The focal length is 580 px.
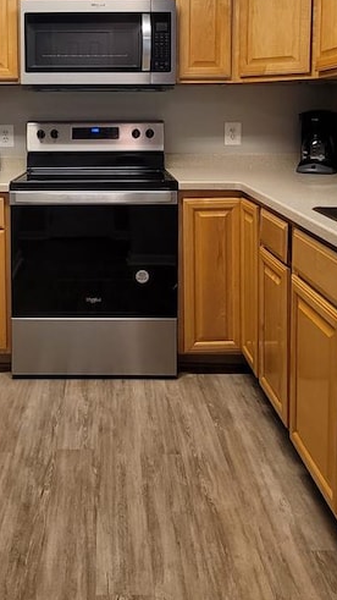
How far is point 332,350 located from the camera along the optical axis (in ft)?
5.82

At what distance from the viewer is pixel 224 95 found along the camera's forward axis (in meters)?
3.13

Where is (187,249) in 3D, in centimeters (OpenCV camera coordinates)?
(8, -25, 273)

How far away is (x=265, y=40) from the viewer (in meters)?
2.62

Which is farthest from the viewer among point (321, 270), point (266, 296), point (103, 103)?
point (103, 103)

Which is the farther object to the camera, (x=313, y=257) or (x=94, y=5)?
(x=94, y=5)

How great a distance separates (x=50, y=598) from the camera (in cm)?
168

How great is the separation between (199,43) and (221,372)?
5.25 ft

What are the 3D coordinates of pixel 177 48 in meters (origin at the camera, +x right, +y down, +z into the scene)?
(0.06, -1.23, 2.68)

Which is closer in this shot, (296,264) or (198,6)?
(296,264)

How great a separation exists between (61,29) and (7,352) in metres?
1.56

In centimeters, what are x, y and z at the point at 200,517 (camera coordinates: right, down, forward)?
(8, 61, 199)

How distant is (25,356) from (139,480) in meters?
0.91

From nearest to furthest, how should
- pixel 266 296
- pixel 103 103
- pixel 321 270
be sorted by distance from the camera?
pixel 321 270 → pixel 266 296 → pixel 103 103

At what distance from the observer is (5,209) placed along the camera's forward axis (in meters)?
2.59

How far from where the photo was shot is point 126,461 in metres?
2.23

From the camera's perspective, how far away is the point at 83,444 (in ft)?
7.61

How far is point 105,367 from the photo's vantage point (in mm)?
2829

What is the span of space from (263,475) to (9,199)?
1.47 metres

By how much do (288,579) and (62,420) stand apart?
102cm

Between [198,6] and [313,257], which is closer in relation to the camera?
[313,257]

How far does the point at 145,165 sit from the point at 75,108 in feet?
1.67

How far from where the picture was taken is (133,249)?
2680mm
